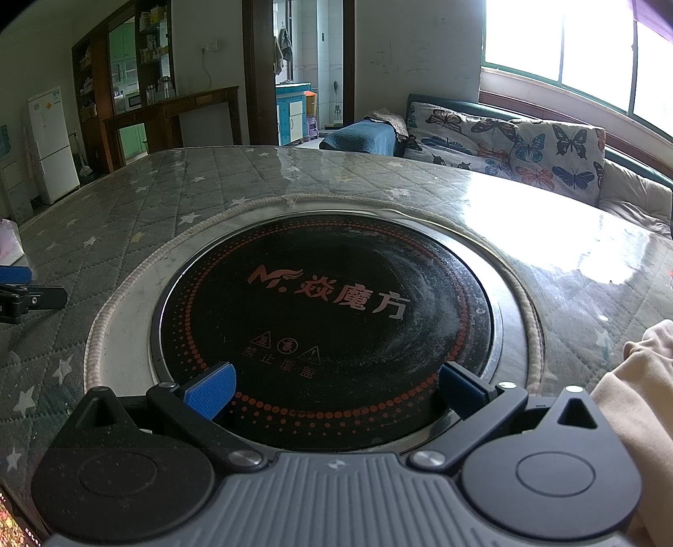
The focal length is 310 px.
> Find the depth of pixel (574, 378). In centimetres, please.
Roughly 14.2cm from the viewpoint.
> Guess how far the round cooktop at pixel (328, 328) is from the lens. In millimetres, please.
185mm from the camera.
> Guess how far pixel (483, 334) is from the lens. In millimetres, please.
Pixel (483, 334) sits about 179mm away.
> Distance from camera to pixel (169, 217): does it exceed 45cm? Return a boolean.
false
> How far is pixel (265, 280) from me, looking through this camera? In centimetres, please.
Approximately 22.1cm.
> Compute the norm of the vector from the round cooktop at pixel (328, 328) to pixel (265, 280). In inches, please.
Roughly 2.6in in a straight line.
